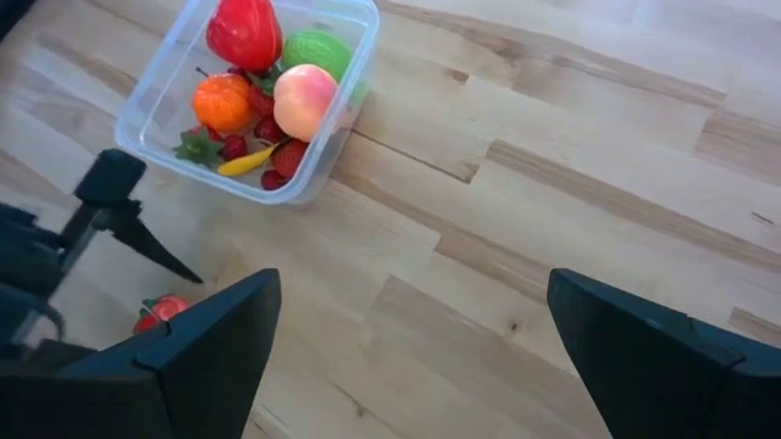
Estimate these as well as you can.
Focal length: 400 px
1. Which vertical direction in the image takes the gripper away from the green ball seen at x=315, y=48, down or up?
down
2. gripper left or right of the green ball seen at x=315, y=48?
right
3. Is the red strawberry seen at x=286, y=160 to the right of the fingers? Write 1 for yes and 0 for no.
0
